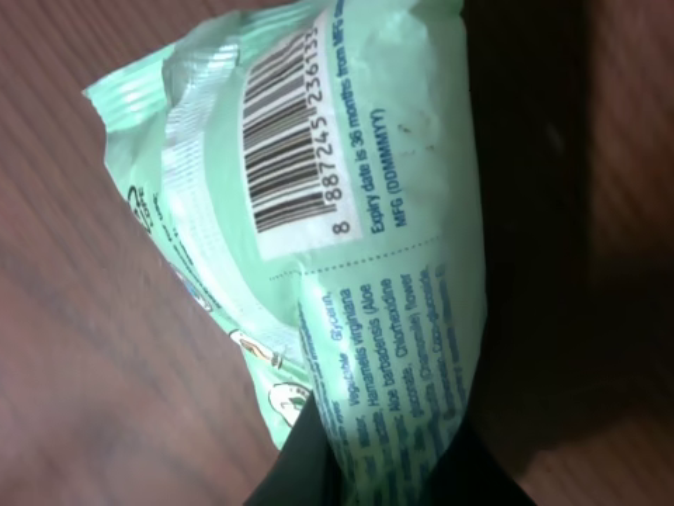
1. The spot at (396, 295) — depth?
0.061 m.
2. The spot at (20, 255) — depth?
0.145 m.
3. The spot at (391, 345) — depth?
0.062 m.
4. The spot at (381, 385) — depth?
0.063 m.
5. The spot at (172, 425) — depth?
0.146 m.
